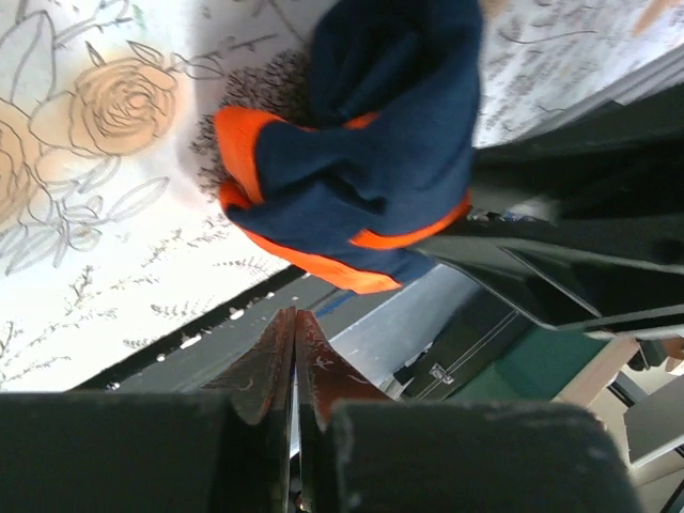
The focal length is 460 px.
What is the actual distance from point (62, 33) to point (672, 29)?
469 millimetres

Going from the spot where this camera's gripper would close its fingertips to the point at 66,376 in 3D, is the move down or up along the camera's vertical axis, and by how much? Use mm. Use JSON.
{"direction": "down", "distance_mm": 26}

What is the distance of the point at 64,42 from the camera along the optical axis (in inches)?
3.44

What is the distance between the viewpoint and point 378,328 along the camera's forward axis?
0.448 m

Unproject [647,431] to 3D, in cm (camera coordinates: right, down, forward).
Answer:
(60.4, 34.9, 96.2)

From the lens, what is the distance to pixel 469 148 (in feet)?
0.407

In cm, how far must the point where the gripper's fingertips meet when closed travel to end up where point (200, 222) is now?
4.8

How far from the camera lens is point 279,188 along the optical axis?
0.384ft

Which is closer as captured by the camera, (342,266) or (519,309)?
(342,266)

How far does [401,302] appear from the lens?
1.432ft

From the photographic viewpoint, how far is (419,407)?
0.112ft

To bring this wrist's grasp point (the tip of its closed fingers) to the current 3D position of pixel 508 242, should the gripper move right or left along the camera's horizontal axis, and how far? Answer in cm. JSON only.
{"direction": "right", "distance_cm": 7.1}

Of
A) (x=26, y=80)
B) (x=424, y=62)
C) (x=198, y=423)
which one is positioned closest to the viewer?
(x=198, y=423)

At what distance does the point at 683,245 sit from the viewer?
0.137m

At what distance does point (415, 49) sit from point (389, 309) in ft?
1.070

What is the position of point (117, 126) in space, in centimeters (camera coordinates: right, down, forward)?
(-5.6, -3.2, 10.9)

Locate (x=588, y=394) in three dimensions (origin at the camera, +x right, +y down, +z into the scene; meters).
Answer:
(0.353, 0.200, 0.689)

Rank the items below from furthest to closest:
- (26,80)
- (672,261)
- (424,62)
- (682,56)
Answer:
(682,56)
(672,261)
(424,62)
(26,80)

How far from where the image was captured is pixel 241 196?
0.462ft

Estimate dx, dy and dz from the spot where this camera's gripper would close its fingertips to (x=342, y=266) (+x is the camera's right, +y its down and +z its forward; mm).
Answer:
(16, -17, 16)

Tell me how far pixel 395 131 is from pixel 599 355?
2.240 feet

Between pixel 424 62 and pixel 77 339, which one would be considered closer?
pixel 424 62

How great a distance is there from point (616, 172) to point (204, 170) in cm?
14.2

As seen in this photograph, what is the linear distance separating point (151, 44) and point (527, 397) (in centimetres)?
71.4

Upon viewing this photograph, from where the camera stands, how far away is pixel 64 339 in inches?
5.92

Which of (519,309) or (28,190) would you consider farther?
(519,309)

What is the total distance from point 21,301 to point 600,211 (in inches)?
8.10
